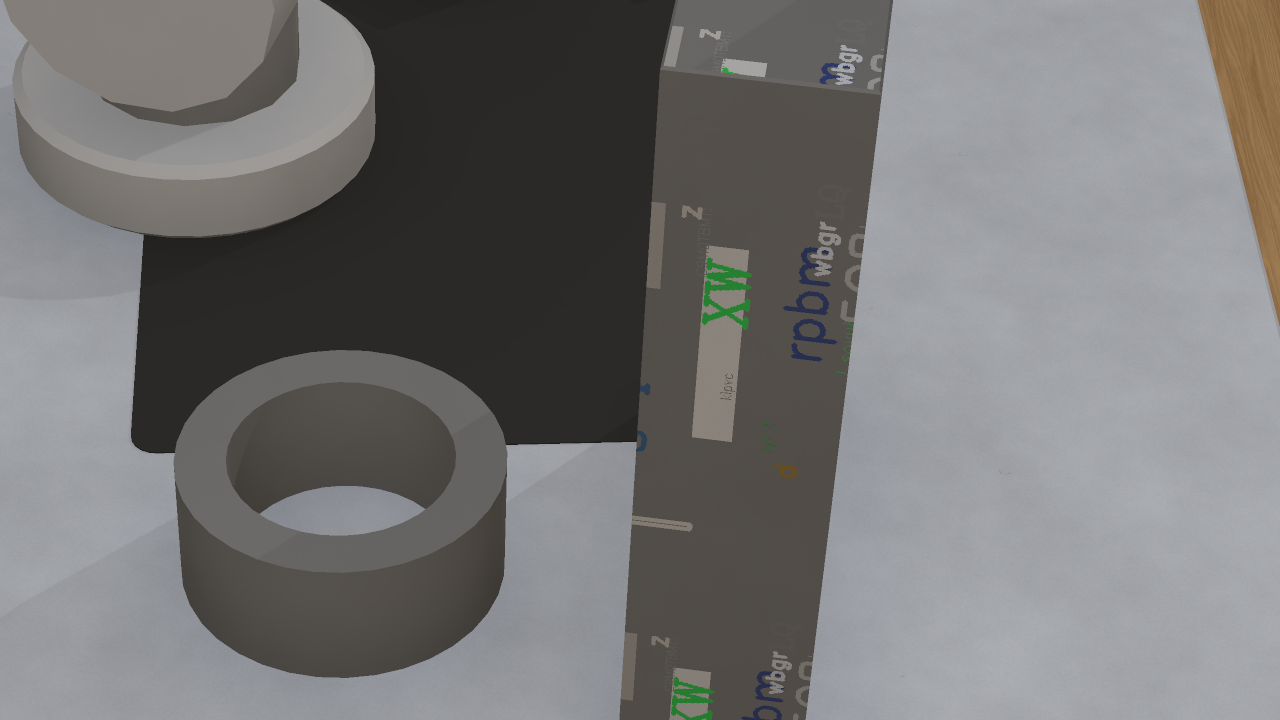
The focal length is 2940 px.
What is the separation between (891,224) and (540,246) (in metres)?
0.14

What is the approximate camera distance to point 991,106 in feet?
4.04

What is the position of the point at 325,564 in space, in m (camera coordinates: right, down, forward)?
(-0.100, 0.065, 0.935)

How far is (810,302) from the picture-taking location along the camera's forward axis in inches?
31.08

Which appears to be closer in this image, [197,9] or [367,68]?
[197,9]

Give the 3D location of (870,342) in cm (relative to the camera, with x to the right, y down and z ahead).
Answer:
(8.7, -0.7, 110.8)

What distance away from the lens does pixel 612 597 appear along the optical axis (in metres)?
1.00

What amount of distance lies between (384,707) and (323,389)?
11.7cm

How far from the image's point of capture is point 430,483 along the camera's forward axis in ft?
3.33

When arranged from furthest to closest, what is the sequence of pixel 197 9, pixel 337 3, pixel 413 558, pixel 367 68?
pixel 337 3 → pixel 367 68 → pixel 197 9 → pixel 413 558

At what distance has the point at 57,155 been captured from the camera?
3.698ft

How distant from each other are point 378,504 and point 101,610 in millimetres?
105

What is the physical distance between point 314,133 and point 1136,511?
345 millimetres

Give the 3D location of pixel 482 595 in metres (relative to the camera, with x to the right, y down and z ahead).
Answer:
(-0.052, 0.078, 0.979)

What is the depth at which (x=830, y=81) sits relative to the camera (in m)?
0.75

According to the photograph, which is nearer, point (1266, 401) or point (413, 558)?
point (413, 558)

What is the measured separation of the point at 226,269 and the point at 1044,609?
341mm

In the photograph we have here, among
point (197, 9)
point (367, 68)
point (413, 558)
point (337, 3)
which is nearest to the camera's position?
point (413, 558)

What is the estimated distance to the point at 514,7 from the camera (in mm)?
1271

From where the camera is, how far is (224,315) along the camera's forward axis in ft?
3.61

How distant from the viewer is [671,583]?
0.86 metres

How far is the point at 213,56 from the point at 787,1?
37.0cm
